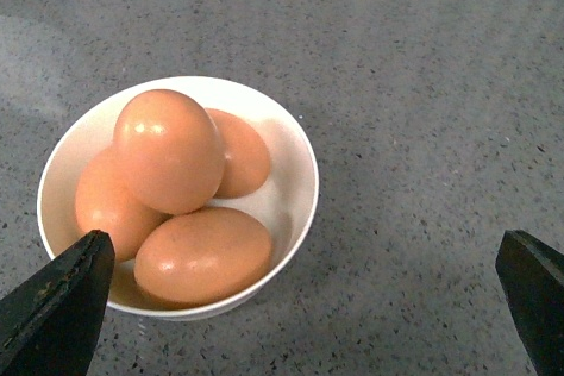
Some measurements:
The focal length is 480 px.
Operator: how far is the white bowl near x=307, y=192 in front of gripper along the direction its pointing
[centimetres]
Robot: About 8.7 centimetres.
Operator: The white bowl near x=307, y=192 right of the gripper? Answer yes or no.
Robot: yes
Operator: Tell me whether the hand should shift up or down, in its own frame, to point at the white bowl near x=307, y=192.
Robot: Down.
